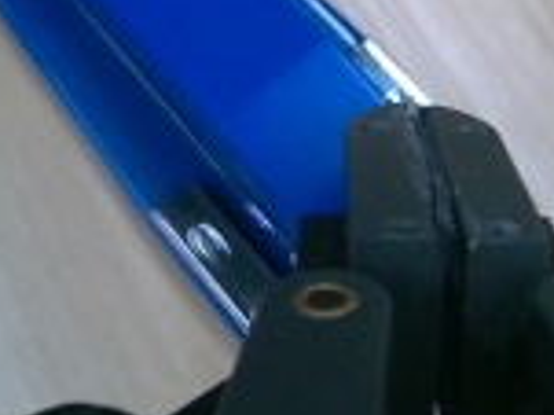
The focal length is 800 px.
Query: What is the distance between the camera and pixel [284, 16]?
Result: 129 mm
Query: At what distance from the camera does pixel [45, 214] appear?
Result: 164 mm
Query: Along the viewing direction, how far away is pixel [97, 394]?
Result: 155 mm
Query: Measure pixel [284, 16] to pixel [302, 181], straight line.
Result: 38 mm
Query: Estimate the distance that separates pixel [526, 67] and pixel [45, 214].
Result: 104 mm
Query: What's the spatial distance between pixel [71, 203] and pixel [97, 394]?
Result: 37 mm
